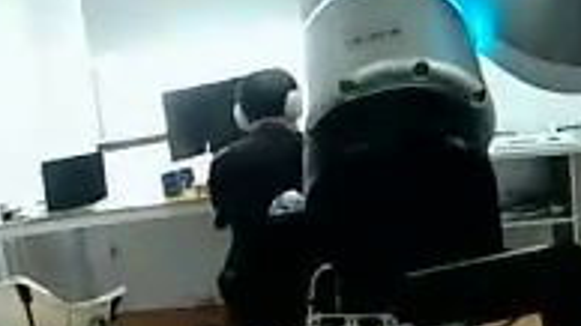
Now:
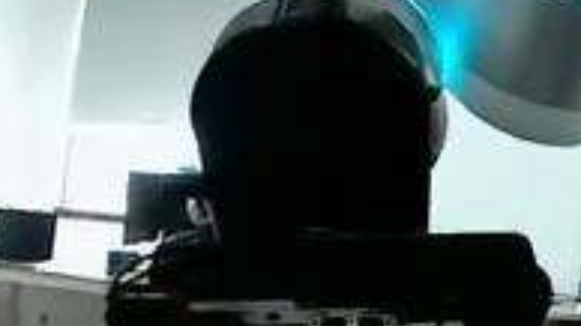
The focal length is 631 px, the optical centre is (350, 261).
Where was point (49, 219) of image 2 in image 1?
[95, 158]
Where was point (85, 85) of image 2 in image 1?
[95, 20]
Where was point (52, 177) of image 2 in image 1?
[87, 116]
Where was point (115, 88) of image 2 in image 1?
[124, 16]
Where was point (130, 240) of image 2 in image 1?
[178, 157]
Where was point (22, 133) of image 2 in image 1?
[46, 83]
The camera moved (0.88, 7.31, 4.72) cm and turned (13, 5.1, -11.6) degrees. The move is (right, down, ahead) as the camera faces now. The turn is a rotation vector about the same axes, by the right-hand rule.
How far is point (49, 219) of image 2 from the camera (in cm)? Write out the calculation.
Same point in image 1: (95, 158)
Lens distortion: too large to triangulate
Depth: about 255.9 cm
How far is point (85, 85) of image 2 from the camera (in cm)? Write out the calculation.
Same point in image 1: (95, 20)
Lens distortion: too large to triangulate
Depth: about 297.3 cm
